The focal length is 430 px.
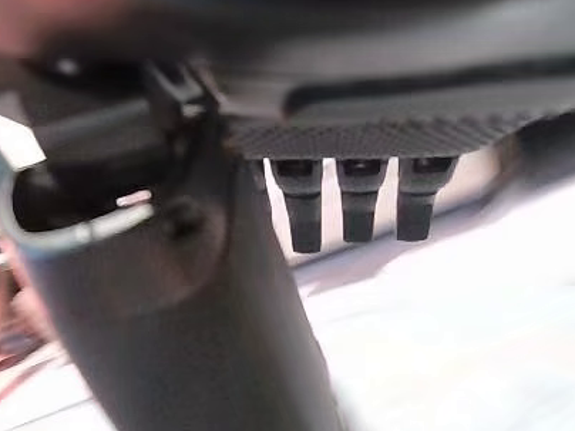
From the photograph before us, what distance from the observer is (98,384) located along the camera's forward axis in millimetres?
54

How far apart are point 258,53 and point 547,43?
0.104 ft

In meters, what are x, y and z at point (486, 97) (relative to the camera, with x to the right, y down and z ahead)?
(0.025, -0.015, 0.055)

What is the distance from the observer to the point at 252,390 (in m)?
0.059

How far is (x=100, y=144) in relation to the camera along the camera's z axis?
52mm

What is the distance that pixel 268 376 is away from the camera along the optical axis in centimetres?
6.0

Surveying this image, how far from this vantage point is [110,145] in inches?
2.04

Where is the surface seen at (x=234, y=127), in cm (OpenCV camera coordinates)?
(-0.7, -1.1, 5.9)

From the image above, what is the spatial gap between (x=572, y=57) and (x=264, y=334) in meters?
0.050

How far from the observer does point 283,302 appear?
0.206ft

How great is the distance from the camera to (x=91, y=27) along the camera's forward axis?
0.157 feet

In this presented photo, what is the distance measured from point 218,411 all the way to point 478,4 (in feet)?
0.190

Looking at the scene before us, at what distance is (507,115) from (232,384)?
53mm

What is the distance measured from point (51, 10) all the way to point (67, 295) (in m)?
0.029

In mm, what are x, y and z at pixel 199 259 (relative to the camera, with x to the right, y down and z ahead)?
(-10, 5, 51)

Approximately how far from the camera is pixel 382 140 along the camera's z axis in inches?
2.63

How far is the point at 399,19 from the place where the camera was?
4.7 centimetres

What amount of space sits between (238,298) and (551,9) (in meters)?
0.047
